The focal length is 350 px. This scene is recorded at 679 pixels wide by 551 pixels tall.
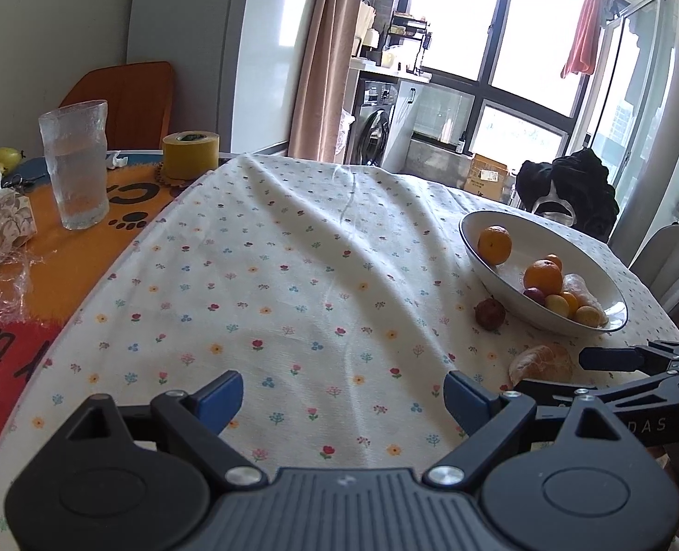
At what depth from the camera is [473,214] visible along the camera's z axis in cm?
35.8

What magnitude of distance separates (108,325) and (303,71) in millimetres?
1130

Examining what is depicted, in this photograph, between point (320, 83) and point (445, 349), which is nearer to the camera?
point (445, 349)

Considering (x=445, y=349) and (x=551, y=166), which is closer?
(x=445, y=349)

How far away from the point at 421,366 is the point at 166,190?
1.173 ft

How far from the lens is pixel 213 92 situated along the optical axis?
829mm

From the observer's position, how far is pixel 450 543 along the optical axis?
0.125 feet

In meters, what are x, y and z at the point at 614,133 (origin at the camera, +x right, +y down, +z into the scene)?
(1.655, -0.893, 1.465)

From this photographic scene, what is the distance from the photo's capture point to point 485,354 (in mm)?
236

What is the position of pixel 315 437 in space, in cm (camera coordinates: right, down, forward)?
(-1.3, 8.4, 16.7)

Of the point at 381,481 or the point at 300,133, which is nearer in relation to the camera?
the point at 381,481

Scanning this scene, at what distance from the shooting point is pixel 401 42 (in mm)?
2319

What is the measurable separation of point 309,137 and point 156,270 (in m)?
1.081

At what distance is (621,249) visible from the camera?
107.4 centimetres

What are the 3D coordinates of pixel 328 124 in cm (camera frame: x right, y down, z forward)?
(-4.4, -58.6, 125.2)

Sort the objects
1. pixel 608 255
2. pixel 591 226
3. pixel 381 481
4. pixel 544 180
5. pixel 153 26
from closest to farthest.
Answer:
pixel 381 481, pixel 608 255, pixel 153 26, pixel 591 226, pixel 544 180

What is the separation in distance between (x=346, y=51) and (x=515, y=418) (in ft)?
4.424

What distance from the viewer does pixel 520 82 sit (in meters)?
2.146

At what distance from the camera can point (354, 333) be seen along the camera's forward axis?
235 mm

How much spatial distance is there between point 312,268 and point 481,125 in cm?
281.8

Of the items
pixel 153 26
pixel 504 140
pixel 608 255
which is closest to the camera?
pixel 608 255

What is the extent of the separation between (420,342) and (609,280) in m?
0.277

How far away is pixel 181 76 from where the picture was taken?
32.67 inches
